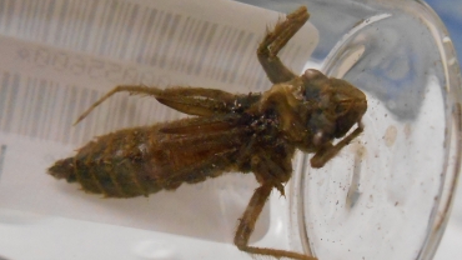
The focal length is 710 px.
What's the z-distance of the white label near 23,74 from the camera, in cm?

Roughly 7.1 cm.

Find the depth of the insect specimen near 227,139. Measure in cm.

Roughly 8.3 cm.

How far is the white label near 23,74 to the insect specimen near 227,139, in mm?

Roughly 24 mm.

